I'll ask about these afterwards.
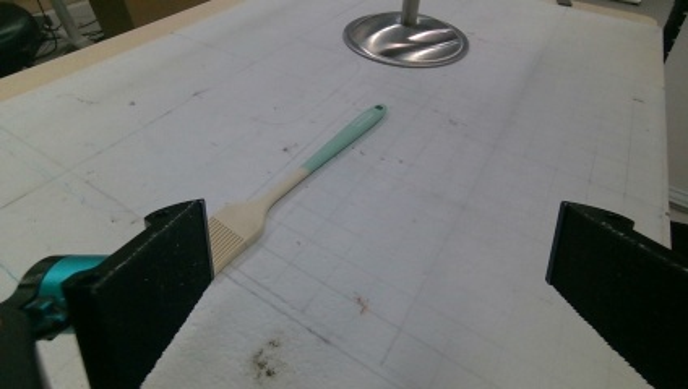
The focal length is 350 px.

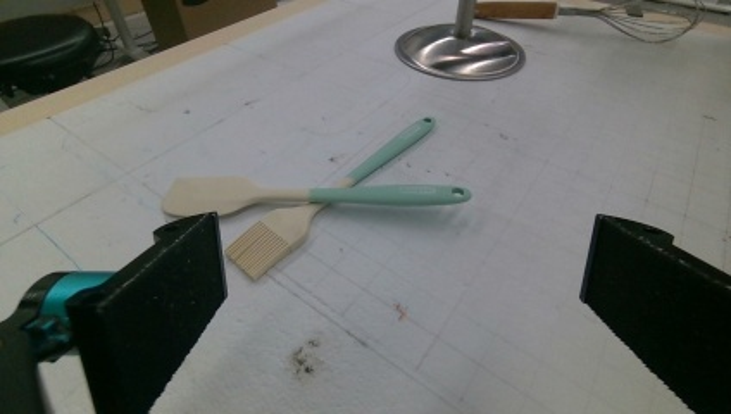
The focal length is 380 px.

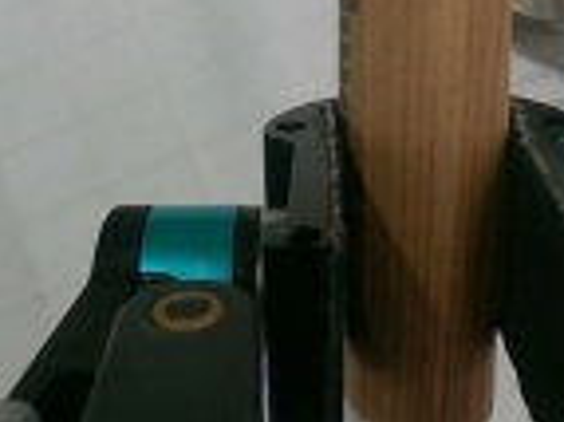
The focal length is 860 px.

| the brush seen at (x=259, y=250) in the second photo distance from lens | 22.7 centimetres |
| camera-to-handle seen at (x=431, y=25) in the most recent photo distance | 8.7 centimetres |
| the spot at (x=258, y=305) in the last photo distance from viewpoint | 7.5 centimetres |
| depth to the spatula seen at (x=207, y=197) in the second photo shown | 26.6 centimetres |
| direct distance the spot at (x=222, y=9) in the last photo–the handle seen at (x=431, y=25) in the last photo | 14.9 centimetres |
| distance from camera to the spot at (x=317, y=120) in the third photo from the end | 30.2 centimetres |
